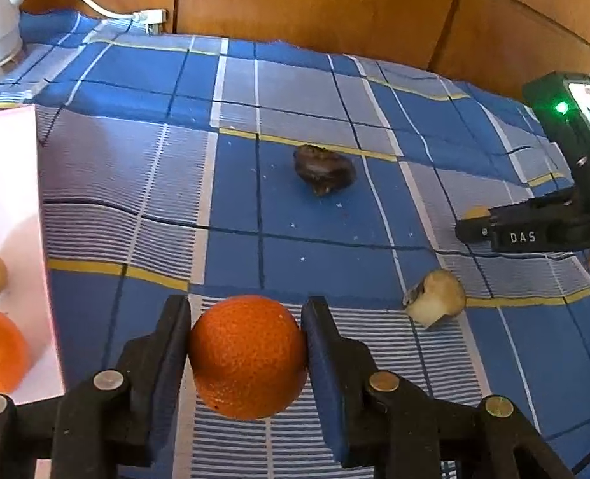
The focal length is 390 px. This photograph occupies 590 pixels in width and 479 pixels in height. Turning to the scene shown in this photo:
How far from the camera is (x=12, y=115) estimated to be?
223 millimetres

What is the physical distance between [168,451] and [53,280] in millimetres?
111

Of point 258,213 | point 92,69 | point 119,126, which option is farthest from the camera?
point 92,69

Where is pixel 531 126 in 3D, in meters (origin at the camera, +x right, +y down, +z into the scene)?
(0.380, -0.164, 0.518)

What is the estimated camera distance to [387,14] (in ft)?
1.56

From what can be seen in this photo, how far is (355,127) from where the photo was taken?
371mm

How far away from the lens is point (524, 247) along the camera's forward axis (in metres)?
0.21

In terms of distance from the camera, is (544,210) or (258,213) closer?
(544,210)

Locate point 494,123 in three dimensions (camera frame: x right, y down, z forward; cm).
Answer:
(25.9, -14.0, 43.8)

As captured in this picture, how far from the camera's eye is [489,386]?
21.3 centimetres

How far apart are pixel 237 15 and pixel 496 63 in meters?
0.43

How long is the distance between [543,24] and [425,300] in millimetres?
586

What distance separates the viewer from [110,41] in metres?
0.38

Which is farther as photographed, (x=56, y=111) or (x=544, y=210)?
(x=56, y=111)

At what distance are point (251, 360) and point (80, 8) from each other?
0.54 m

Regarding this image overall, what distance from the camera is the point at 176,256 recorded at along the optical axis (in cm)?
22.2

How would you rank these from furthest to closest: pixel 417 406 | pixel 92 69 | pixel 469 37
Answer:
pixel 469 37 → pixel 92 69 → pixel 417 406

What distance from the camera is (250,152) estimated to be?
1.004ft

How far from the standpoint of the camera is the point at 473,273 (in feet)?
0.91

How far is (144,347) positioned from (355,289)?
0.17 meters

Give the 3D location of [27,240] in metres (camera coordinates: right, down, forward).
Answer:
(-0.156, 0.004, 0.191)

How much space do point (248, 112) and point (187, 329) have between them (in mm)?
276

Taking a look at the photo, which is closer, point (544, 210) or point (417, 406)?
point (417, 406)
